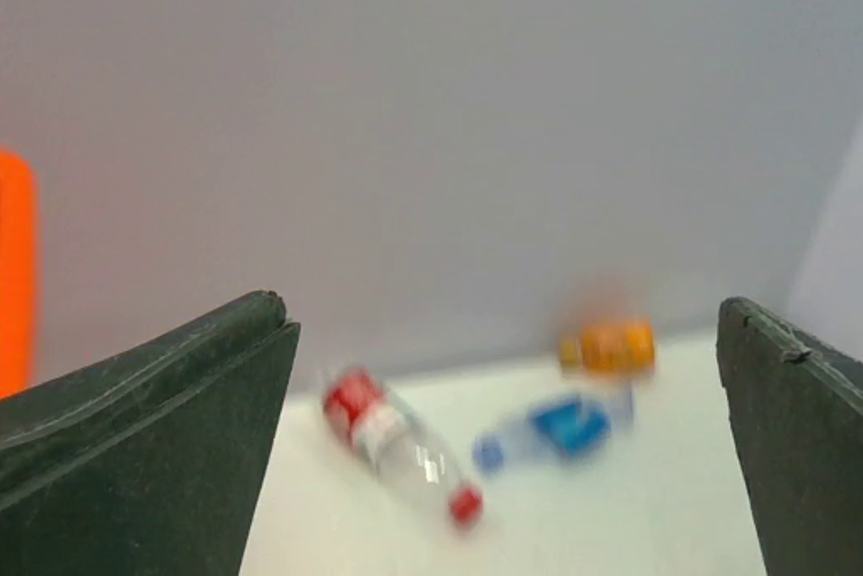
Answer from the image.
- Is the gripper opening of 0.04 metres wide enough to fit around the bottle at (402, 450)?
- no
- How do I get the bottle at (402, 450) to the location of the red cap at (467, 502)? Answer in camera directions: left/right, up/down, forward/back. No need to be exact.
- right by 0.07 metres, down by 0.04 metres, back by 0.03 metres
